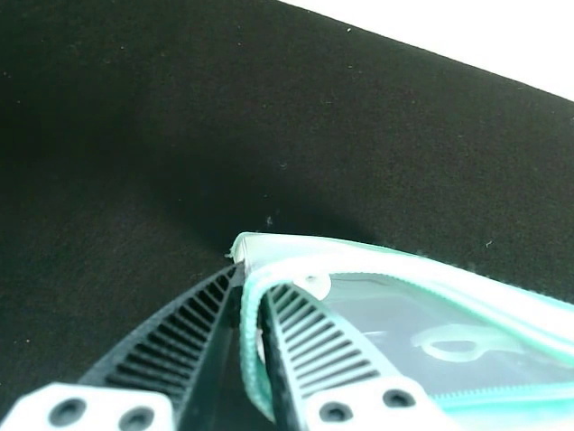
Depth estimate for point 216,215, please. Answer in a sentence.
From the lens, point 216,215 is about 24.4 centimeters away.
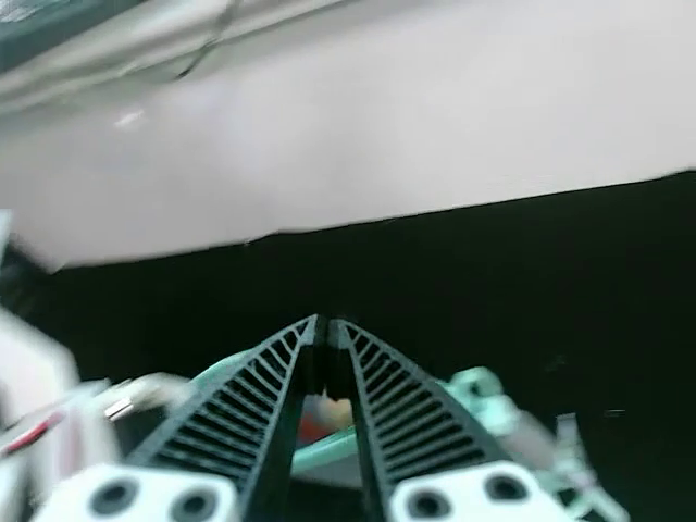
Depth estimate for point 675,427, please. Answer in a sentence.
From the lens, point 675,427 is about 32.3 centimeters away.
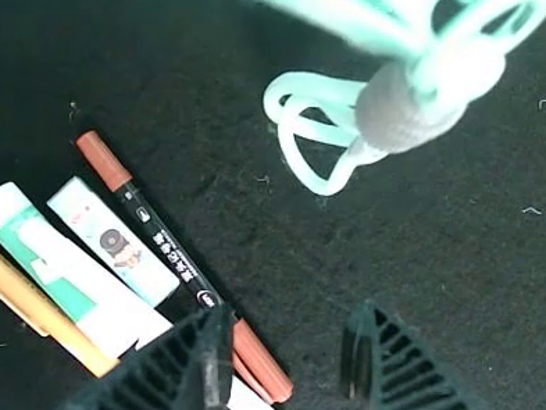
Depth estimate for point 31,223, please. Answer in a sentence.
From the lens, point 31,223 is about 26.0 centimeters away.
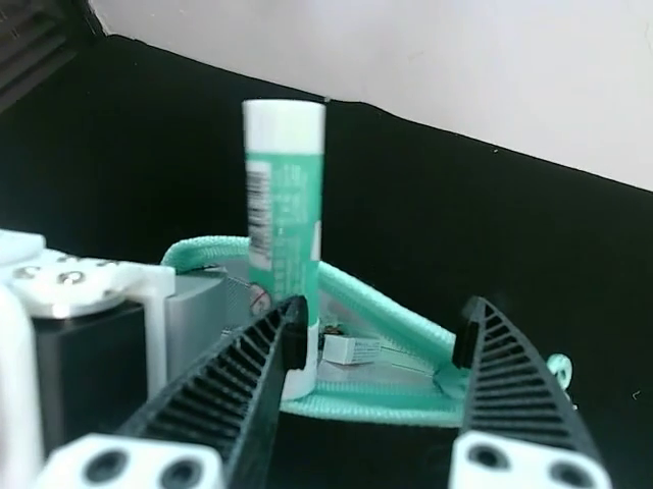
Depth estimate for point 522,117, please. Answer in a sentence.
From the lens, point 522,117 is about 39.4 centimeters away.
